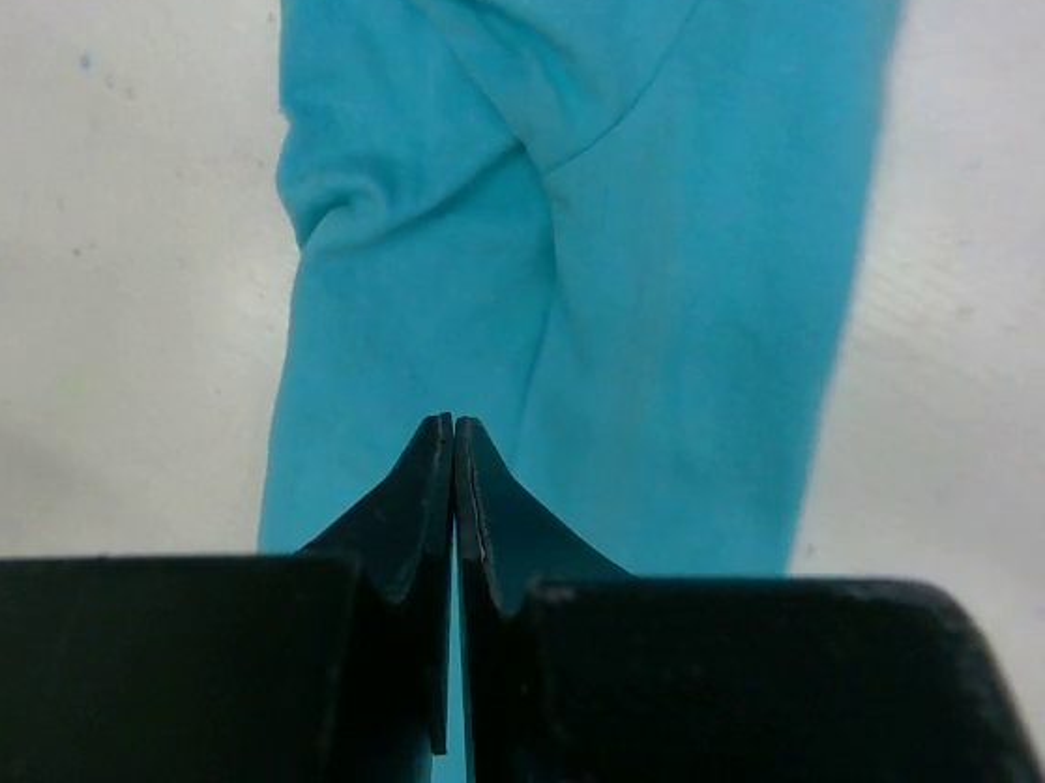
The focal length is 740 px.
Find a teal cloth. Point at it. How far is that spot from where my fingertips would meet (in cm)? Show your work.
Where the fingertips would meet: at (453, 434), depth ≈ 14.9 cm
Teal cloth: at (585, 107), depth ≈ 19.5 cm
Forward = object depth - fingertip depth = 19.5 - 14.9 = 4.6 cm
Right of the fingertips ≈ 3.4 cm
Down from the fingertips ≈ -8.1 cm
Straight-line distance = √(forward² + right² + down²) = √(4.6² + 3.4² + (-8.1)²) = 9.9 cm
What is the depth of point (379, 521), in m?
0.091
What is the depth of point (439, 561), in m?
0.082
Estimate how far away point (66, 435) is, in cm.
27.1
